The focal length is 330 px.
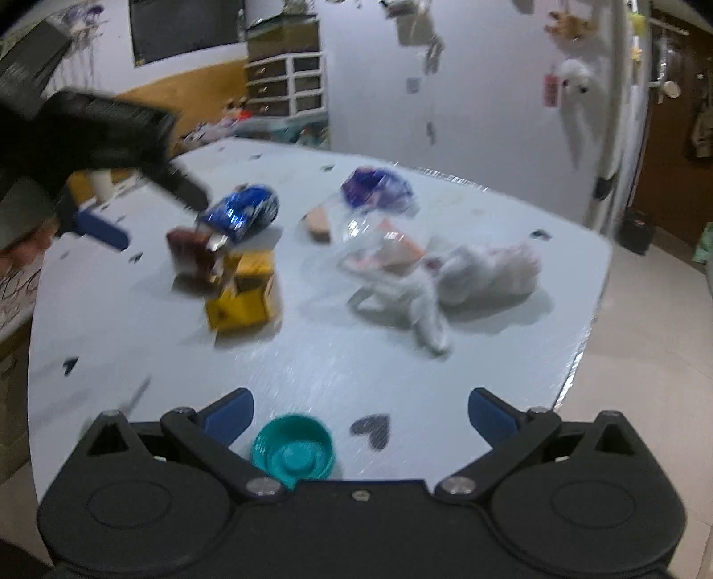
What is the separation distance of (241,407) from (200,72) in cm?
184.3

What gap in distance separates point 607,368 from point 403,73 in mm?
1386

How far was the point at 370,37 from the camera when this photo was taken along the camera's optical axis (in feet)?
3.109

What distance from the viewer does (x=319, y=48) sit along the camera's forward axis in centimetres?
111.4

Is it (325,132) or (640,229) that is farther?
(640,229)

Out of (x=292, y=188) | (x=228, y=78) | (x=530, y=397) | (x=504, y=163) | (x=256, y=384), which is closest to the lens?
(x=530, y=397)

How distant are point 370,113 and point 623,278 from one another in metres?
1.641

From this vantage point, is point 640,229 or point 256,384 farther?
point 640,229

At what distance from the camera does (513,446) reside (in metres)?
0.069

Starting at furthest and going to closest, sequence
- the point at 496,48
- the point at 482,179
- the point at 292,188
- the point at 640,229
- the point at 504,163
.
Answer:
the point at 640,229, the point at 482,179, the point at 504,163, the point at 496,48, the point at 292,188

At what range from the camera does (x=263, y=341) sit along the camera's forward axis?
10.76 inches

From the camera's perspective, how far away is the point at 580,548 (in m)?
0.033

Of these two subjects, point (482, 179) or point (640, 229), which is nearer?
point (482, 179)

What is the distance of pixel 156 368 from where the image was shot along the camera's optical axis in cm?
25.3

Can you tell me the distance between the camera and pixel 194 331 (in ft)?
0.943

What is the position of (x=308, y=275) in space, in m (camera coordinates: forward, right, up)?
(0.344, -0.059, 0.035)

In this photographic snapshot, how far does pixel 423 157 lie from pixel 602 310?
44.09 inches

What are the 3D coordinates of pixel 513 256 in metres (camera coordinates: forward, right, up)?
(0.269, 0.130, 0.046)

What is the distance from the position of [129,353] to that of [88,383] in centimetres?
5.7

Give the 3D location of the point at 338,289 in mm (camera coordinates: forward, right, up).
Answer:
(324, -26, 19)

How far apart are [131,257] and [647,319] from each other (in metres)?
2.005

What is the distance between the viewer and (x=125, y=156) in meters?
0.124

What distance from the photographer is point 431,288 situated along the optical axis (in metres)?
0.264
